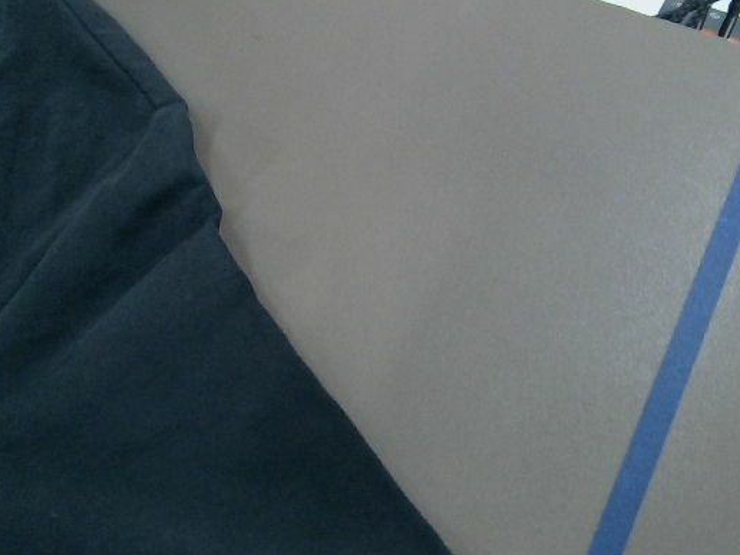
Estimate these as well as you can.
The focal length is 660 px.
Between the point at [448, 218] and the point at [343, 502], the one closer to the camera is the point at [343, 502].
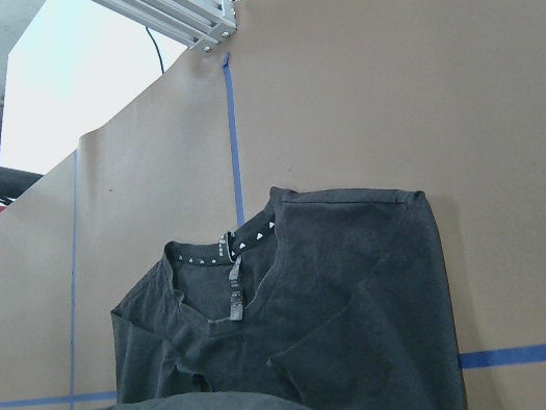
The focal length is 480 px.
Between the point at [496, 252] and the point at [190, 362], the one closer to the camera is the point at [496, 252].
